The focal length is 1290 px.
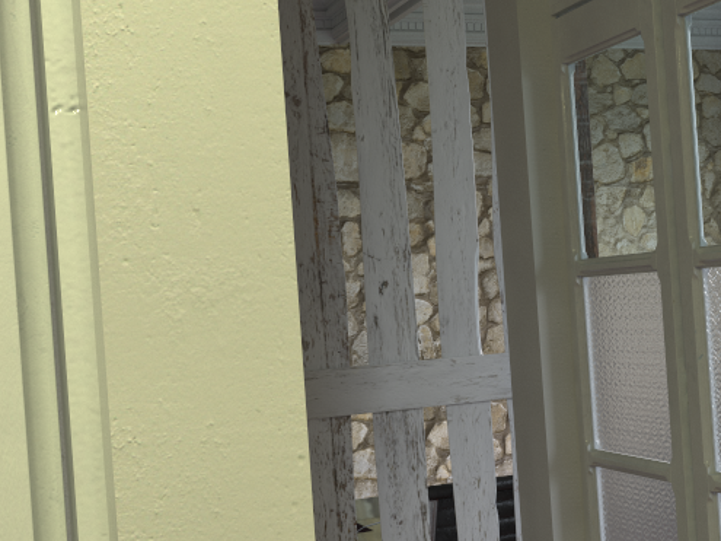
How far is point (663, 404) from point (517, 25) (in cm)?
94

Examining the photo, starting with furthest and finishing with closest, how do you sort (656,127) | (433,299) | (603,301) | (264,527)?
(433,299) > (603,301) > (656,127) > (264,527)

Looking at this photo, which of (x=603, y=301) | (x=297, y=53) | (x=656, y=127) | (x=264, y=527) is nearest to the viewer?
(x=264, y=527)

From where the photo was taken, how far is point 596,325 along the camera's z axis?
284 centimetres

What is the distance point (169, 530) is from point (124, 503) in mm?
26

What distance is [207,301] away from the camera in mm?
672

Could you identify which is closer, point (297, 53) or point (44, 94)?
point (44, 94)

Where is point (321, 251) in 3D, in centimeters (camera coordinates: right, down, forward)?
(-9, -5, 321)

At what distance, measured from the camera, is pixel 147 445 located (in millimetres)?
661

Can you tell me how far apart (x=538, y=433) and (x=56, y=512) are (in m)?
2.32

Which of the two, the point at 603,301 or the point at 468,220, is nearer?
the point at 603,301

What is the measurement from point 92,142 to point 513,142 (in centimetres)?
239

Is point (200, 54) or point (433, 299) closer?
point (200, 54)

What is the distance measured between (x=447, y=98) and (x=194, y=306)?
8.91ft

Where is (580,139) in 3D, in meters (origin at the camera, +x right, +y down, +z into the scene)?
(0.49, -0.29, 2.87)

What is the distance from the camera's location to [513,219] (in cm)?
301

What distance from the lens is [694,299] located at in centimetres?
243

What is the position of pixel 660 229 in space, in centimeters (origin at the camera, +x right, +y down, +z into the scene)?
(60, -8, 253)

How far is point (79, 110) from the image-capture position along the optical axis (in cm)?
70

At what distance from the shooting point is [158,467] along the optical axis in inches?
26.1

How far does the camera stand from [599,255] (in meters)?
2.81

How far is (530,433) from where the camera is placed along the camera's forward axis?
2987mm

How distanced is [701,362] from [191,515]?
75.1 inches
